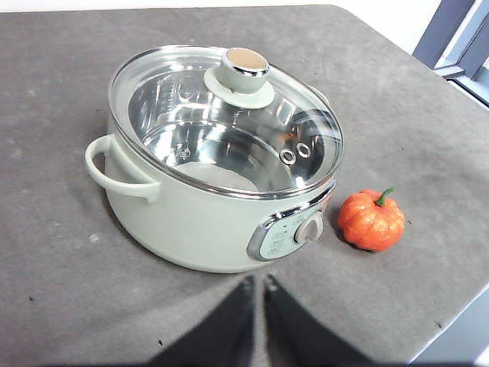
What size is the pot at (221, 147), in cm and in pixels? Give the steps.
Actual span ≈ 21.6 cm
Opposite edges: (109, 118), (327, 199)
Apparent span = √((327 - 109)² + (199 - 118)²) = 233 px
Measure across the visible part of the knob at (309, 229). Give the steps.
Actual span ≈ 3.5 cm
Opposite edges: (298, 242), (322, 217)
Apparent span = √((322 - 298)² + (242 - 217)²) = 35 px
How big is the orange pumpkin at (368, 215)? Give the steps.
Actual span ≈ 7.9 cm
Opposite edges: (359, 192), (383, 250)
Apparent span = √((383 - 359)² + (250 - 192)²) = 63 px
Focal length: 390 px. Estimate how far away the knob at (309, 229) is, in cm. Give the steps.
Distance from the camera = focal length · actual span / apparent span = 390 · 3.5 / 35 = 39.0 cm
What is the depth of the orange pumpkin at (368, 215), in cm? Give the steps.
Distance from the camera = focal length · actual span / apparent span = 390 · 7.9 / 63 = 48.9 cm
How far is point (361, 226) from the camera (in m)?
0.480
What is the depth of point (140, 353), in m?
0.363
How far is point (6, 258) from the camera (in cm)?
38.9
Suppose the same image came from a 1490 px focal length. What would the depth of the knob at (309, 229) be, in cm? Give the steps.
Distance from the camera = focal length · actual span / apparent span = 1490 · 3.5 / 35 = 149.0 cm
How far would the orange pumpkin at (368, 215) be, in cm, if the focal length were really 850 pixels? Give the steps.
Distance from the camera = focal length · actual span / apparent span = 850 · 7.9 / 63 = 106.6 cm
